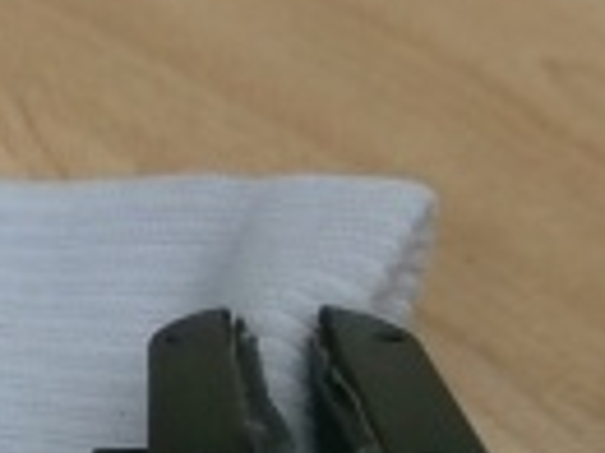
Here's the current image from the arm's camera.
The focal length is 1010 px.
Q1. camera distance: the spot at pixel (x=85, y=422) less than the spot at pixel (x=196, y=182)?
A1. Yes

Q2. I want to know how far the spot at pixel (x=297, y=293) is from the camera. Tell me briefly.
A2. The spot at pixel (x=297, y=293) sits about 4.4 inches away.

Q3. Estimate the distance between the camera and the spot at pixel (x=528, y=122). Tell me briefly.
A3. Somewhere near 6.0 inches.

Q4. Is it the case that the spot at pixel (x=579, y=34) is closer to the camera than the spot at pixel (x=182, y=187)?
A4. No

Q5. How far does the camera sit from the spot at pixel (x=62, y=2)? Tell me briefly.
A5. About 6.3 inches.

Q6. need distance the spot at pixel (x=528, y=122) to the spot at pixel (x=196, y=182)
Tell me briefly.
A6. My estimate is 2.0 inches.

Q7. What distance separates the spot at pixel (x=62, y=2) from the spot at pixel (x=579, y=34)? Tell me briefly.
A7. Around 3.1 inches.

